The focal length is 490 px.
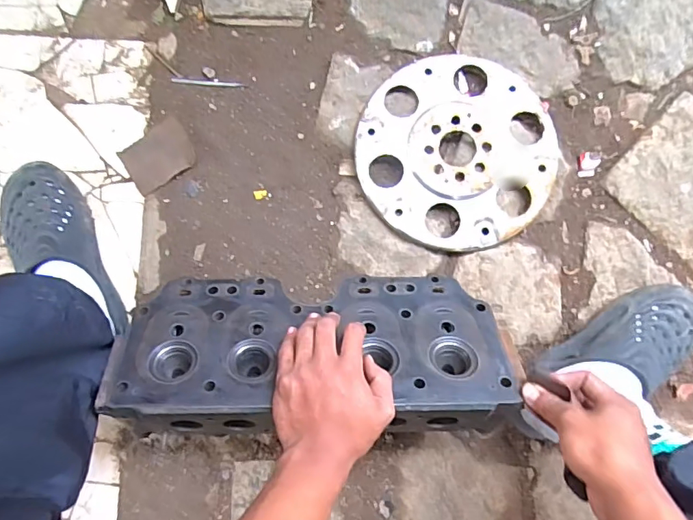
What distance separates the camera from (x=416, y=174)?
2.193 ft

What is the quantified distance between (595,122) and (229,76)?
0.517m

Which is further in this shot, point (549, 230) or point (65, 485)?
point (549, 230)

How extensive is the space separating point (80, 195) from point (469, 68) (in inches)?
21.98

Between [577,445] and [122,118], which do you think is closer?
[577,445]

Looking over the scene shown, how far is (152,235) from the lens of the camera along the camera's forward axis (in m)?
0.657

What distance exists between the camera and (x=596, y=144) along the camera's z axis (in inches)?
28.26

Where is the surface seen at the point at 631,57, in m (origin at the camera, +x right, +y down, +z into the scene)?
(0.386, -0.277, 0.709)

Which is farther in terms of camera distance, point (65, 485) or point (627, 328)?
point (627, 328)

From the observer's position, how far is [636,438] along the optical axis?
0.418 m

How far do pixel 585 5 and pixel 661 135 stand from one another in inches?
8.22

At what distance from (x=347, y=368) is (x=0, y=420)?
28.2cm

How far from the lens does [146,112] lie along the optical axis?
0.671 metres

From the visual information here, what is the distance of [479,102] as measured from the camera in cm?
67.8

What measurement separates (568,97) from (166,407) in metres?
0.653

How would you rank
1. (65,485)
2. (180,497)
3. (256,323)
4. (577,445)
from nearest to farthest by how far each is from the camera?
(65,485), (577,445), (256,323), (180,497)

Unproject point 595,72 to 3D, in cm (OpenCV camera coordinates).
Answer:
(34.4, -26.1, 71.6)

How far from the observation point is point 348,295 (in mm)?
583

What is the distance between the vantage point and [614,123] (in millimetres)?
721

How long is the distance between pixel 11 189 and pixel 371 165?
0.468 m

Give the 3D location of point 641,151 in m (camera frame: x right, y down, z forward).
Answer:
(0.400, -0.148, 0.710)

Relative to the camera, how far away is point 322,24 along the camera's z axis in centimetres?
69.2

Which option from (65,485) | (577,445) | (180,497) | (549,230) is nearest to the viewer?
(65,485)
